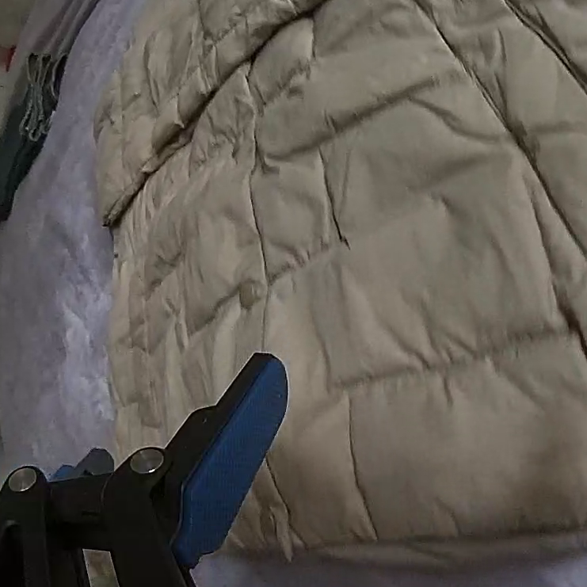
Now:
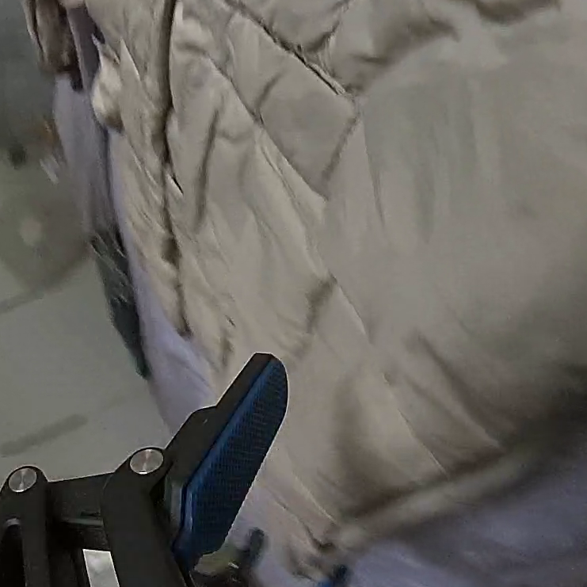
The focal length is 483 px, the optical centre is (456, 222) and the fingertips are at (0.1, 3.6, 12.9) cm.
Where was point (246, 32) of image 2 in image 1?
[538, 53]
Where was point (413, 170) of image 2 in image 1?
out of view
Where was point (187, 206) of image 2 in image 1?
[253, 119]
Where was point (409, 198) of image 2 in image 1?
out of view
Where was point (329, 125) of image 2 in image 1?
out of view
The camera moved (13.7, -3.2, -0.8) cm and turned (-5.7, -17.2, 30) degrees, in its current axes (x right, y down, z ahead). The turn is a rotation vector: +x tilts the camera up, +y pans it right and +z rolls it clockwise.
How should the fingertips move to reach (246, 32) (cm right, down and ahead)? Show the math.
Same point in image 1: (538, 53)
Lens distortion: too large to triangulate
Depth ≈ 18.7 cm
Right of the camera ≈ -9.2 cm
Down from the camera ≈ -8.4 cm
From the fingertips = (right, down, depth) − fingertips = (-9.2, -8.4, 18.7) − (0.1, 3.6, 12.9) = (-9.3, -12.0, 5.8) cm
Between the fingers? no
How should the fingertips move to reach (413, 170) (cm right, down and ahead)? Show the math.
Same point in image 1: out of view, so can't triangulate
Depth ≈ 11.7 cm
Right of the camera = (x − centre x) × depth ÷ focal length = (413 − 456) × 11.7 ÷ 483 = -1.0 cm
Down from the camera = (y − centre y) × depth ÷ focal length = (170 − 222) × 11.7 ÷ 483 = -1.3 cm
From the fingertips = (right, down, depth) − fingertips = (-1.0, -1.3, 11.7) − (0.1, 3.6, 12.9) = (-1.1, -4.9, -1.2) cm
Between the fingers? no
